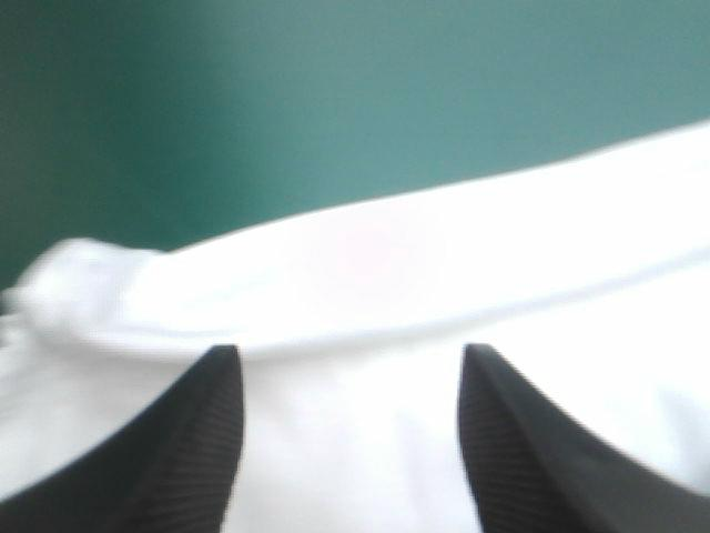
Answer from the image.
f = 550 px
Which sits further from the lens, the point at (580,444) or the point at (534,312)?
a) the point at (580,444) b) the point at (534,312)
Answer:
b
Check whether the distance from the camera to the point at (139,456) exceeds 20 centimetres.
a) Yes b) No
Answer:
b
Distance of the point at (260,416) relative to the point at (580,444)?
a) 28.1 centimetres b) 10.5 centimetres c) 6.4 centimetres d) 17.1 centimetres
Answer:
d
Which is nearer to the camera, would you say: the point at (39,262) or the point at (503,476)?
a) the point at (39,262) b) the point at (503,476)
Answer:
b
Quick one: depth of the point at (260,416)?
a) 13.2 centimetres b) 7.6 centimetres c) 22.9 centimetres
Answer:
c
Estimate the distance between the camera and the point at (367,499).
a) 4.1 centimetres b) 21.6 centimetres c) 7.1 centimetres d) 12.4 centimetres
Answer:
b
